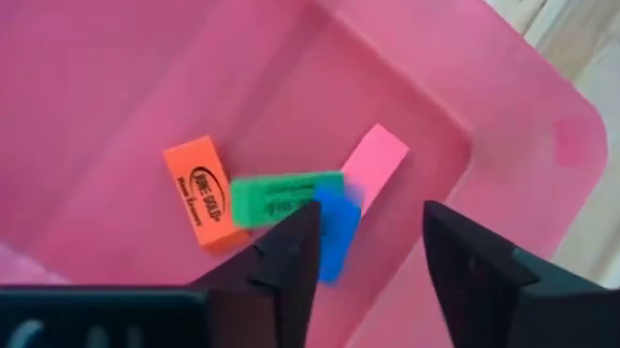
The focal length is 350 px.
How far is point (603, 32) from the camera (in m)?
0.206
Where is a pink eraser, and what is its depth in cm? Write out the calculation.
Pixel: (378, 155)
Opposite edges: (351, 155), (386, 180)
Span in the image = √((386 − 351)² + (180 − 155)²) = 43 px
Actual span ≈ 2.1 cm
Distance = focal length × actual span ÷ span in the image = 350 × 2.1 ÷ 43 = 17.1 cm
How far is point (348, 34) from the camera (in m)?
0.174
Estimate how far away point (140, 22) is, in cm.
15.3
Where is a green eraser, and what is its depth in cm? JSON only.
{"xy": [269, 197], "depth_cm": 15.1}
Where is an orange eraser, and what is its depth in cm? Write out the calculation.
Pixel: (191, 159)
Opposite edges: (186, 143), (227, 246)
Span in the image = √((227 − 186)² + (246 − 143)²) = 111 px
Actual span ≈ 4.9 cm
Distance = focal length × actual span ÷ span in the image = 350 × 4.9 ÷ 111 = 15.5 cm
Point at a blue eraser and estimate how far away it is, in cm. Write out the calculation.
Pixel: (340, 203)
Opposite edges: (338, 190), (338, 277)
Span in the image = 277 − 190 = 87 px
Actual span ≈ 4.2 cm
Distance = focal length × actual span ÷ span in the image = 350 × 4.2 ÷ 87 = 16.9 cm
